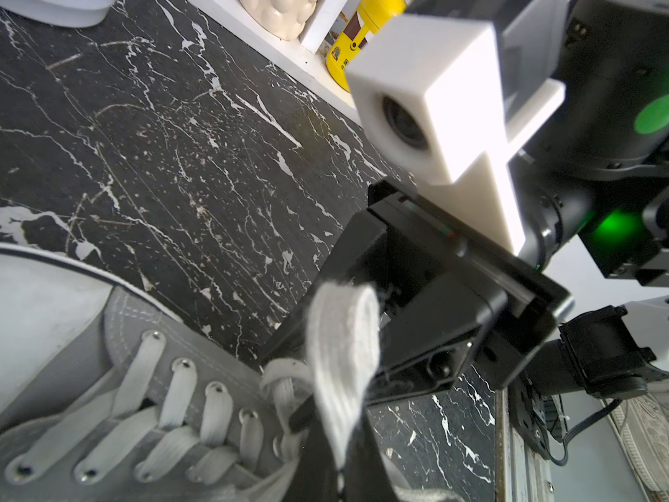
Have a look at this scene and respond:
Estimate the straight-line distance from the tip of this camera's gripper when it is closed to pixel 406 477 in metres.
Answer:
0.169

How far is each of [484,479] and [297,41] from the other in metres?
0.536

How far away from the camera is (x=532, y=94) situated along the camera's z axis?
82 mm

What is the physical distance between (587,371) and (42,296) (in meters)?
0.500

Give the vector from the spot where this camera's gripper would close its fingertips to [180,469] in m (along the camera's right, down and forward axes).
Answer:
(-0.062, 0.030, 0.016)

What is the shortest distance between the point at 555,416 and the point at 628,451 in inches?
11.58

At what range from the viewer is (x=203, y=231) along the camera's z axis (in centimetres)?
19.6

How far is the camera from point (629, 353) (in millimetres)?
311

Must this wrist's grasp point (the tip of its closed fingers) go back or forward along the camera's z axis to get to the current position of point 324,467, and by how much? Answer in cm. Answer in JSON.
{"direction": "back", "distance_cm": 3.1}

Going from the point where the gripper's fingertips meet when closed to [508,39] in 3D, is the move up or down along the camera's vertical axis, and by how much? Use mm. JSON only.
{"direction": "up", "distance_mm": 95}

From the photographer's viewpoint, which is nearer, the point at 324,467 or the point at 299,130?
the point at 324,467

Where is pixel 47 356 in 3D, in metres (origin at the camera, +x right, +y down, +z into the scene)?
(-0.103, 0.035, 0.105)

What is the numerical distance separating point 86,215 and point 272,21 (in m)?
0.311

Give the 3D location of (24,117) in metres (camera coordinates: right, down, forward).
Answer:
(-0.171, -0.069, 0.158)

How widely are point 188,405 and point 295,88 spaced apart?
0.355 meters

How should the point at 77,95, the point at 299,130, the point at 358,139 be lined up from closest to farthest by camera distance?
the point at 77,95 → the point at 299,130 → the point at 358,139

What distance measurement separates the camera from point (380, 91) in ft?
0.236

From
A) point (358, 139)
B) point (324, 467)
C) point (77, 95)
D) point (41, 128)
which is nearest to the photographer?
point (324, 467)

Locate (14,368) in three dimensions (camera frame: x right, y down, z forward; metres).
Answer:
(-0.108, 0.037, 0.098)

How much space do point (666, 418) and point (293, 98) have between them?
2.916 feet

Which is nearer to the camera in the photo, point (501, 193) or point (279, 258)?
point (501, 193)

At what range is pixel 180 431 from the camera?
11.3 centimetres

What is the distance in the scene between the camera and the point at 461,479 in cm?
25.0

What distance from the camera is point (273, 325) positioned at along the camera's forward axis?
19.8 centimetres

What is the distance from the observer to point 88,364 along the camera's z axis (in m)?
0.111

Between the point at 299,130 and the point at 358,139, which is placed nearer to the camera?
the point at 299,130

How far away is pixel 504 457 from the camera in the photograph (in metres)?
0.302
